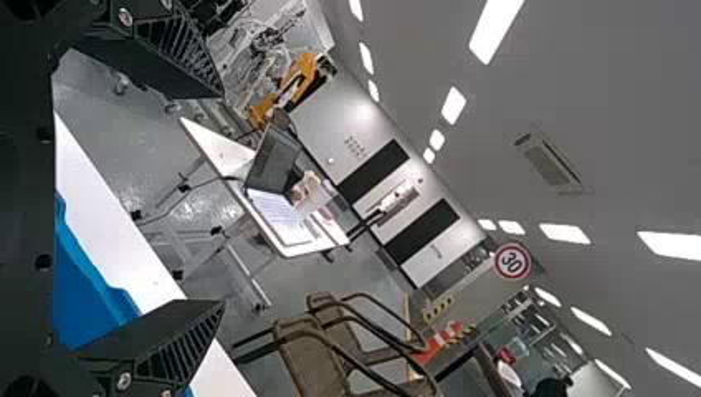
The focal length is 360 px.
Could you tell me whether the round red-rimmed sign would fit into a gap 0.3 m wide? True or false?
False.
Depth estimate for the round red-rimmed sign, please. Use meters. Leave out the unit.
4.59
